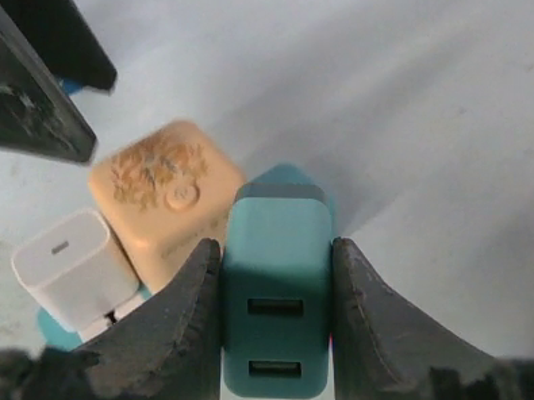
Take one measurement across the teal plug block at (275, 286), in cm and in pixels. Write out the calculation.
Physical span ≈ 5.4 cm
Opposite edges: (272, 396), (279, 183)
Apparent span = √((279 − 272)² + (396 − 183)²) = 213 px
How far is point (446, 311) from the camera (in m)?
0.296
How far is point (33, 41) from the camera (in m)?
0.291
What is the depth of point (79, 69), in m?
0.302
